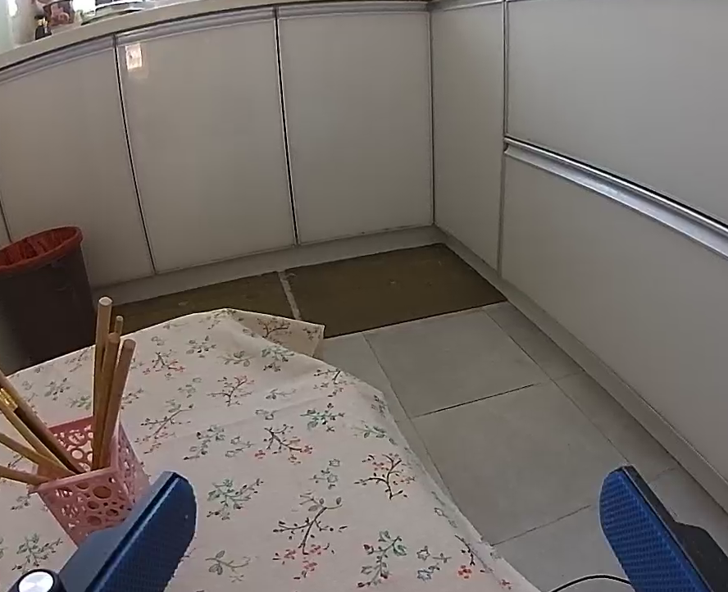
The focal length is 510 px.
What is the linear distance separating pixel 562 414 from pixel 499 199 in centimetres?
48.5

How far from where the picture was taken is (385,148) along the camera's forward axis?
52.32 inches

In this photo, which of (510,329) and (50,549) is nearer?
(50,549)

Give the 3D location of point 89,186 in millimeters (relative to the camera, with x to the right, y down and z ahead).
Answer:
(-704, -290, 1144)

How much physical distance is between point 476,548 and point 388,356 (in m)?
0.68

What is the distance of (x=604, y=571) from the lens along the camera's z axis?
1.768 feet

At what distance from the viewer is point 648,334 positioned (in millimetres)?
682

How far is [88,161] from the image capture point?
1.12m

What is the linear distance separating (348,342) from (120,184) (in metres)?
0.71

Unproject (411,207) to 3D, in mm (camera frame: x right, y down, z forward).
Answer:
(132, -252, 1429)

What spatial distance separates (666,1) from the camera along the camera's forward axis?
493 mm

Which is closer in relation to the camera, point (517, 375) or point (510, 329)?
point (517, 375)

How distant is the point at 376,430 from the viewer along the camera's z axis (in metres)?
0.47

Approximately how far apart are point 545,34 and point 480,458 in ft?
2.42

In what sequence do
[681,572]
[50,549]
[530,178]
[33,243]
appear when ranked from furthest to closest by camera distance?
[33,243] → [530,178] → [50,549] → [681,572]

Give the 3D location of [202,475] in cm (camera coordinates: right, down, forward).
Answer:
(-15.1, 16.1, 42.8)

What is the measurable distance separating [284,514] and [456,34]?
1.10 metres

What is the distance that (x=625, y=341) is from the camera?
0.74 meters

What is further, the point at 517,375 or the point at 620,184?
the point at 517,375

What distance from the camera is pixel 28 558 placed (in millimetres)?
332

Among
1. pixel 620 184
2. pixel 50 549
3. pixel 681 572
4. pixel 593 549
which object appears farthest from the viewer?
pixel 620 184

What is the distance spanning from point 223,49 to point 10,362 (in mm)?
920

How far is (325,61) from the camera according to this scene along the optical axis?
46.46 inches
